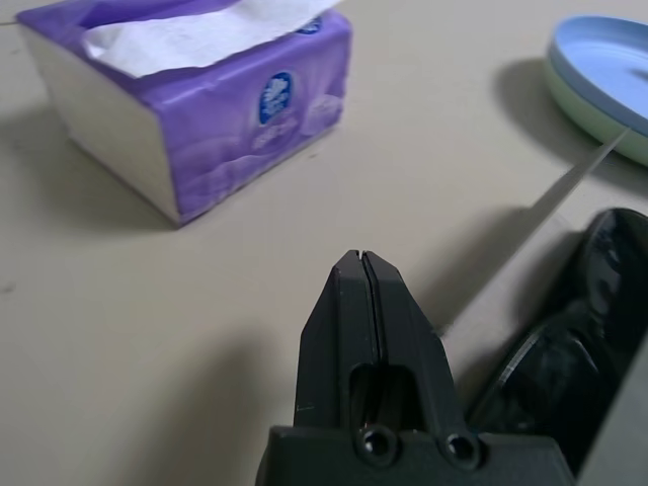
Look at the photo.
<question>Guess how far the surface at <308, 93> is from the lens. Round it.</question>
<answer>0.20 m.</answer>
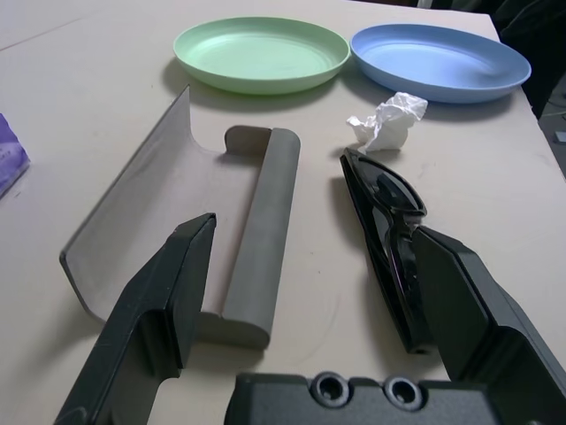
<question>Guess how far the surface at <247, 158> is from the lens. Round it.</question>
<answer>0.27 m.</answer>
